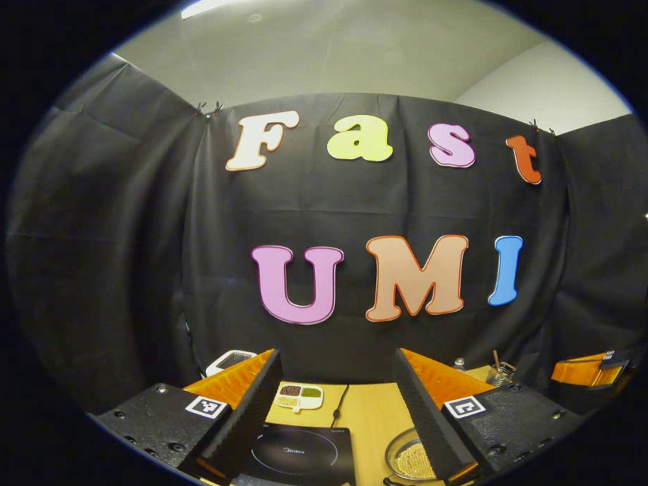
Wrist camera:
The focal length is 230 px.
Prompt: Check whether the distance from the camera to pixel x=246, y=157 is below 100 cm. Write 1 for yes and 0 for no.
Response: 1

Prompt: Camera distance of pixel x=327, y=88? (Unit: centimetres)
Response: about 123.7 cm

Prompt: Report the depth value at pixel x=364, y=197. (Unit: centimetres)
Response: about 67.3 cm

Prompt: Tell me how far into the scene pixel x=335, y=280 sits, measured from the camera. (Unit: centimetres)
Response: about 67.5 cm

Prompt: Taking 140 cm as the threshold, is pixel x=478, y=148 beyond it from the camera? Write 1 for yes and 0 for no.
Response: 0

